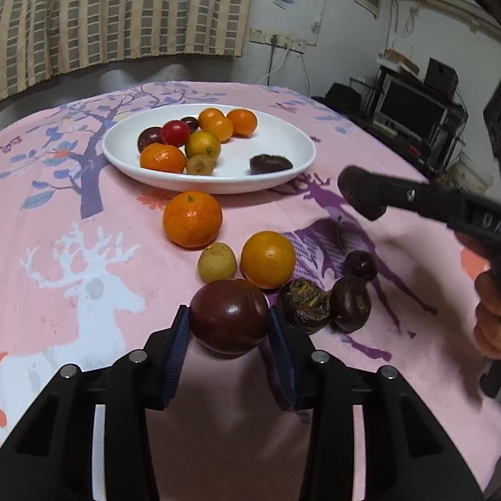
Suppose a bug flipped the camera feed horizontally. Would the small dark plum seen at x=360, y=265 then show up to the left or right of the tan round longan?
Left.
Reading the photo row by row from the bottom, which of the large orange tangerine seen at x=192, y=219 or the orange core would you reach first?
The orange core.
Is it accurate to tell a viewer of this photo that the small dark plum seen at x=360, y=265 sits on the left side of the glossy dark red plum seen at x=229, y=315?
No.
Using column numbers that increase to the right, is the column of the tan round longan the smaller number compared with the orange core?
Yes.
